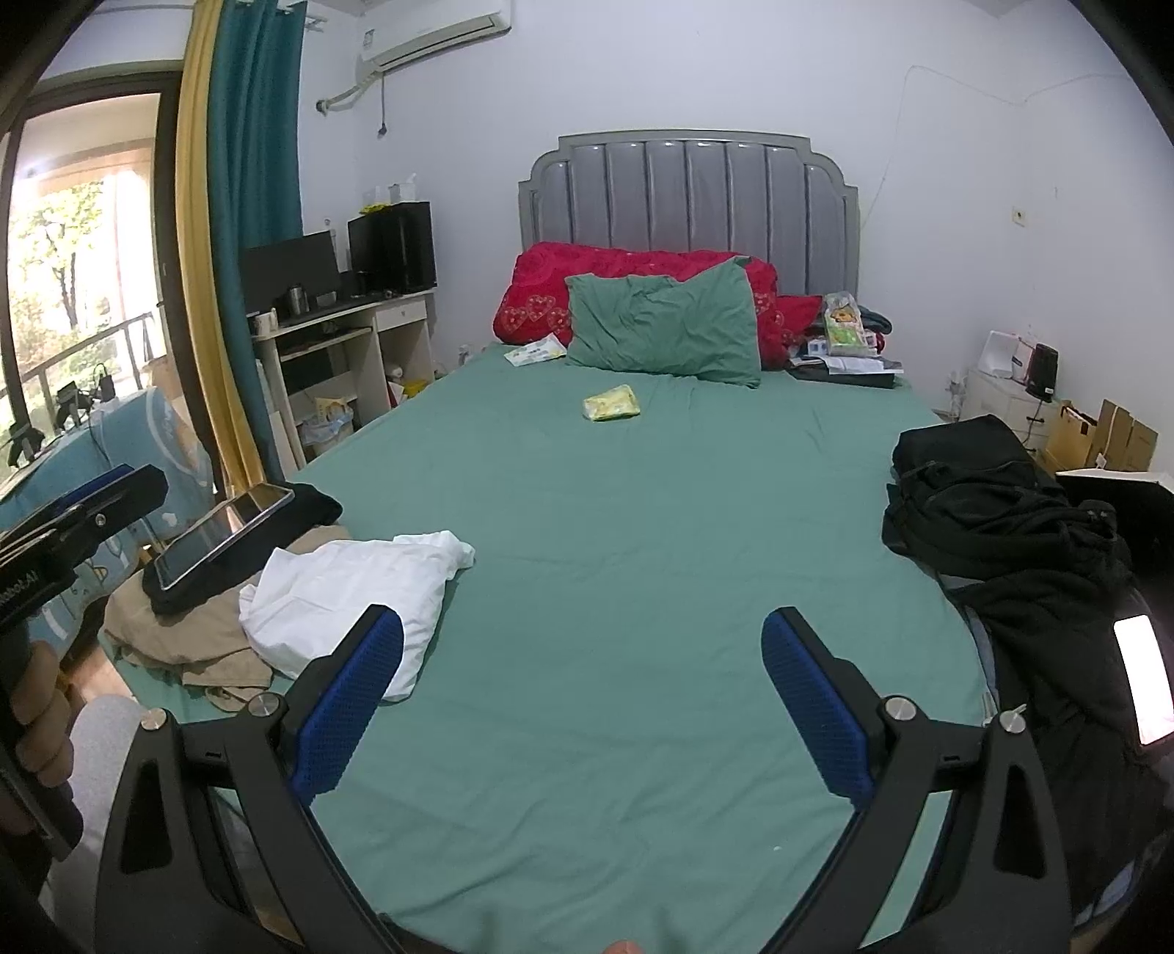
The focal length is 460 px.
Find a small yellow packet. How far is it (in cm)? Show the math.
Position in the image: (611, 402)
Edge pixels: (582, 415), (636, 397)
Span in the image = √((636 − 582)² + (415 − 397)²) = 57 px
Physical span ≈ 12.3 cm
Distance = focal length × physical span / span in the image = 460 × 12.3 / 57 = 99.3 cm
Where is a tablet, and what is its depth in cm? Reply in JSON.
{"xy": [221, 536], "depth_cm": 48.2}
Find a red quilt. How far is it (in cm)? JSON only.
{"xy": [544, 294], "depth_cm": 151.0}
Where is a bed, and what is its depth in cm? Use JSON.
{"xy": [624, 514], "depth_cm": 64.3}
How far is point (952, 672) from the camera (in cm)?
32.9
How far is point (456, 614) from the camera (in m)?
0.49
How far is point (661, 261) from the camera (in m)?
1.49
